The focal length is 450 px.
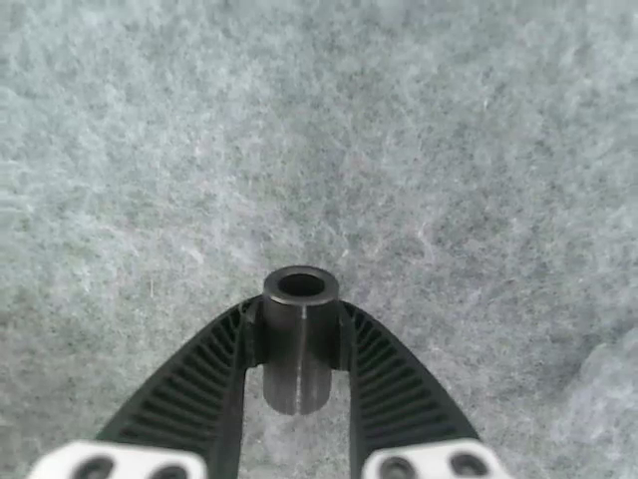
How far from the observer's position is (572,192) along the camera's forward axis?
12.7 centimetres

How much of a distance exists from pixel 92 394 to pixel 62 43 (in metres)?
0.110

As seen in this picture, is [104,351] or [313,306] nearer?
[313,306]

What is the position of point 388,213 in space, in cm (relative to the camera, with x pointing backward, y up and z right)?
(-13.1, 0.7, 2.1)

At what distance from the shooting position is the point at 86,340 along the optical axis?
147mm

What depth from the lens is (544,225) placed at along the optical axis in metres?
0.129

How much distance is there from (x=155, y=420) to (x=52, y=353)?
0.089 m

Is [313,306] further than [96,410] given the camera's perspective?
No

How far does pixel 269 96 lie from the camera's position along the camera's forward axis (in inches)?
5.08

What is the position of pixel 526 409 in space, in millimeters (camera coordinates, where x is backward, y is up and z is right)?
(-140, -54, 65)

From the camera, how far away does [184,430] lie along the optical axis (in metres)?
0.080

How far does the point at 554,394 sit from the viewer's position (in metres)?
0.138

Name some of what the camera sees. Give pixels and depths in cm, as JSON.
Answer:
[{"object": "black cylindrical sleeve", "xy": [301, 349], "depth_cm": 10.9}]

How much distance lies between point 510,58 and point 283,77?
0.062 m

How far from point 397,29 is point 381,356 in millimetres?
87

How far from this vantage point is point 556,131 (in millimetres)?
125

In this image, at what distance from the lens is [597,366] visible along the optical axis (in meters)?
0.130
